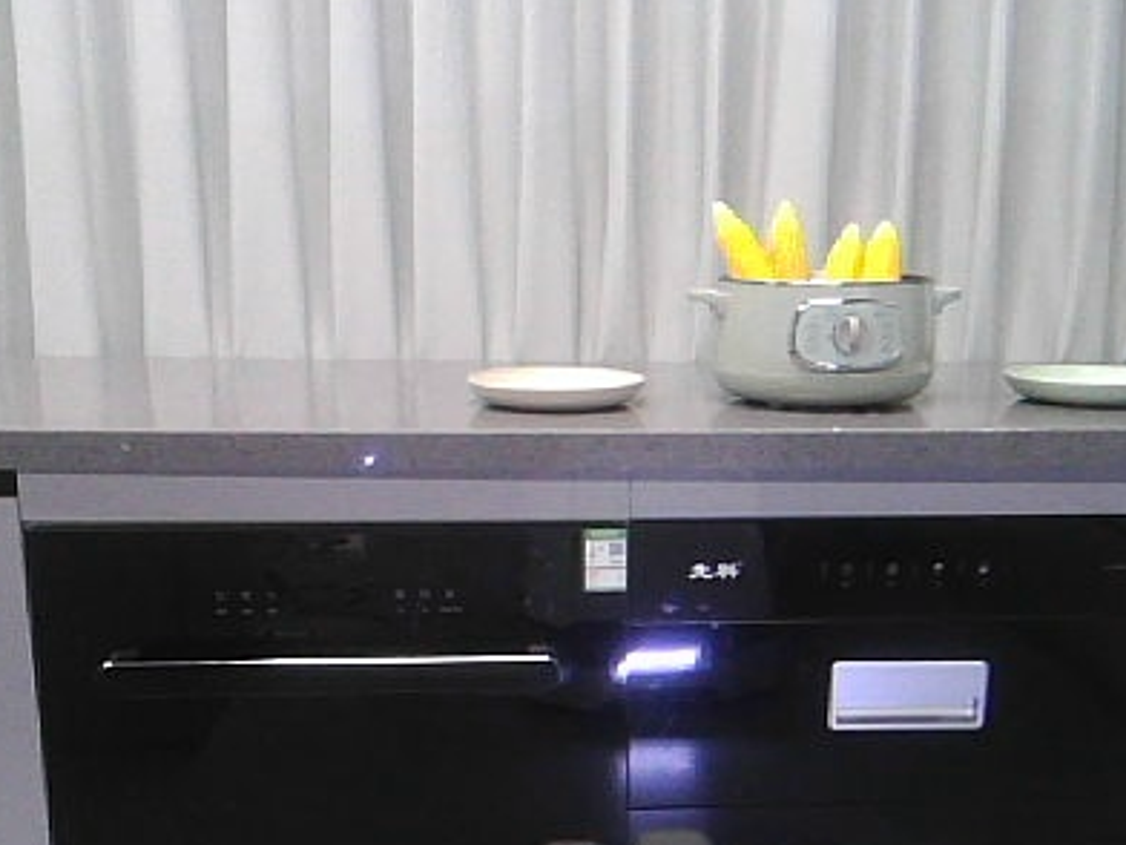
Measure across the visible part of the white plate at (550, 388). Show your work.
Actual size ≈ 17.6 cm
Edge pixels: (472, 388), (639, 388)
Size in the image = 639 - 472 = 167 px
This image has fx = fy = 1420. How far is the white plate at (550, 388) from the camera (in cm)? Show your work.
Distance from the camera = focal length * actual size / size in the image = 1420 * 17.6 / 167 = 149.7 cm
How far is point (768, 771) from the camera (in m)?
1.480
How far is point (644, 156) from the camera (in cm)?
191.8
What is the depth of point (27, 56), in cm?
183.7
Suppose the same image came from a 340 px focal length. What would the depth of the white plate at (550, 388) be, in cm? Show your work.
Distance from the camera = focal length * actual size / size in the image = 340 * 17.6 / 167 = 35.8 cm
